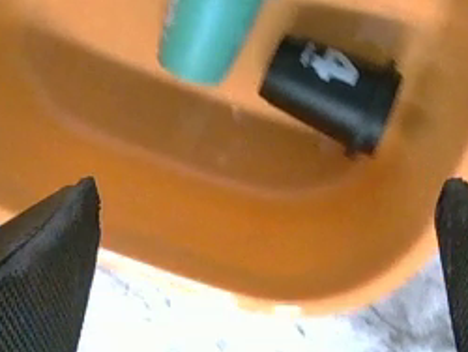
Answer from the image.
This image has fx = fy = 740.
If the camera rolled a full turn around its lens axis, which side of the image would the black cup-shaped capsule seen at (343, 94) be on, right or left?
Right.

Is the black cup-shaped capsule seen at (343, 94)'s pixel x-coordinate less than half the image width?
No.

